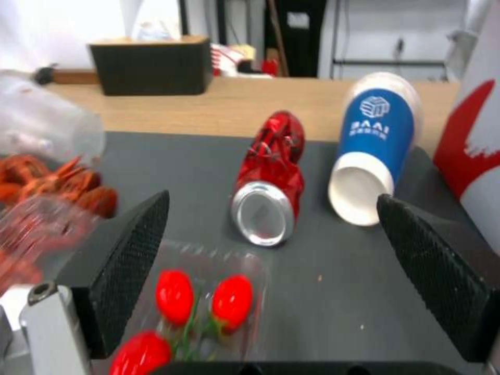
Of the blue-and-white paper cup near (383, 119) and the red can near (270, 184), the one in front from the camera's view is the red can.
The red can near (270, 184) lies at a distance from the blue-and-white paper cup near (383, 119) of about 13.3 cm.
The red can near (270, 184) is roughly 6.9 cm across.
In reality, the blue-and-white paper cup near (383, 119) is 6.7 cm wide.
